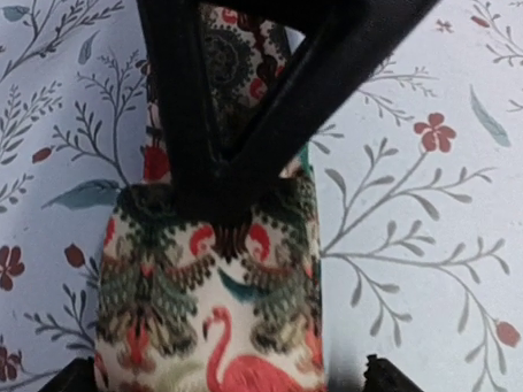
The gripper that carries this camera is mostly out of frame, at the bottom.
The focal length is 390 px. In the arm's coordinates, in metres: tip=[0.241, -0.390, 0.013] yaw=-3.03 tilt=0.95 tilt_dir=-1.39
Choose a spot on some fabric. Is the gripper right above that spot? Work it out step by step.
Fabric: at (182, 281)
Going straight down, the gripper lands at: (230, 381)
Error right in the image ≈ -0.008 m
Error up in the image ≈ 0.021 m
Image right, in the arm's axes = (cos(yaw), sin(yaw)) = (cos(-3.03), sin(-3.03)) = (-0.994, -0.111)
Image up, in the arm's axes = (-sin(yaw), cos(yaw)) = (0.111, -0.994)
Move = error right · image right + error up · image up = -0.008 · (-0.994, -0.111) + 0.021 · (0.111, -0.994) = (0.010, -0.020) m
Goal = tip + move = (0.241, -0.390) + (0.010, -0.020) = (0.251, -0.410) m
Length of the move = √(0.010² + (-0.020)²) = 0.022 m
Lined up (within 0.02 m)? 0.022 ≥ 0.02, so no
